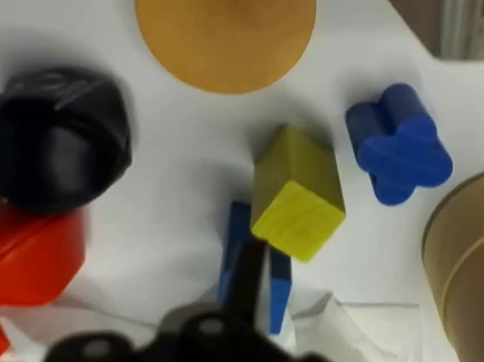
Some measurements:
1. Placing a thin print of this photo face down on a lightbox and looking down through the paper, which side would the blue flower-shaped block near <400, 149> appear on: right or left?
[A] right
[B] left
[B]
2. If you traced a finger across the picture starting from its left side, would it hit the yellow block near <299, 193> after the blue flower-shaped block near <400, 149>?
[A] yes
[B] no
[B]
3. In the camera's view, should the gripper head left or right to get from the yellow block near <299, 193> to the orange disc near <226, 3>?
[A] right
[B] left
[B]
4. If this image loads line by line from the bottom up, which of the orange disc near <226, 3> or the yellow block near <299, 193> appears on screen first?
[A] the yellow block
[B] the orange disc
[A]
